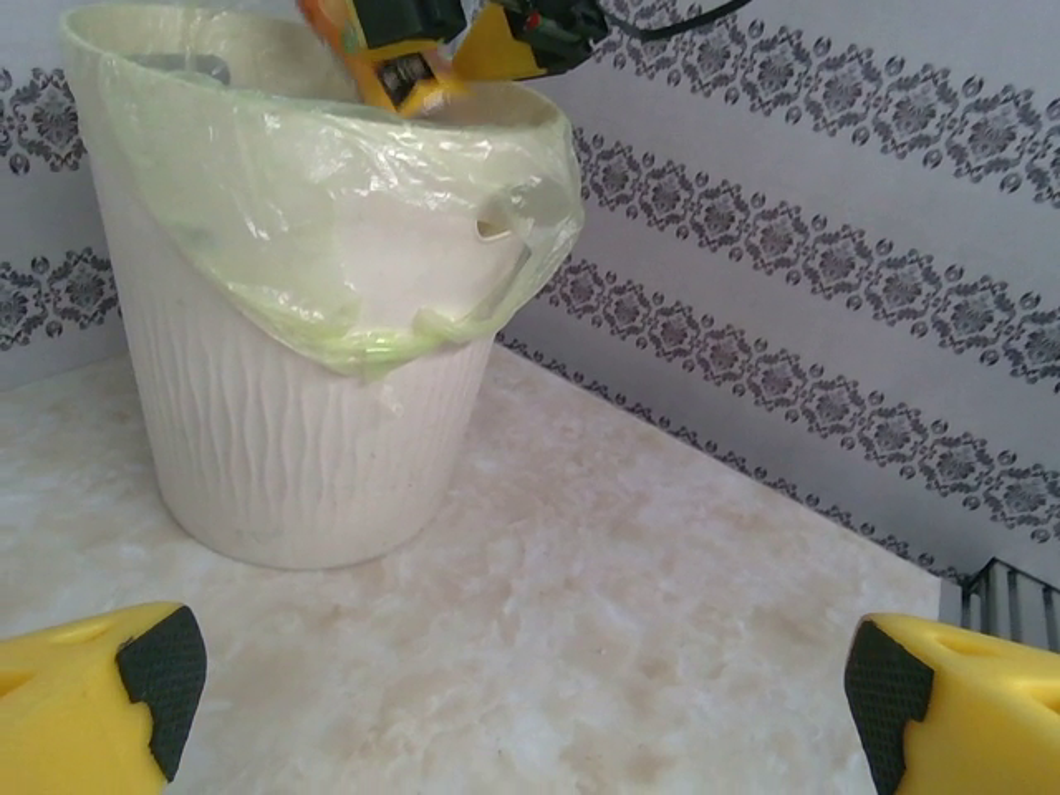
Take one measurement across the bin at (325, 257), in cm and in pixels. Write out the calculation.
Physical span ≈ 25.2 cm
Edges: (122, 306), (580, 204)
Span in pixels = √((580 − 122)² + (306 − 204)²) = 469 px
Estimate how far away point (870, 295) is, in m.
0.597
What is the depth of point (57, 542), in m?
0.414
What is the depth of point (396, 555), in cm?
46.7
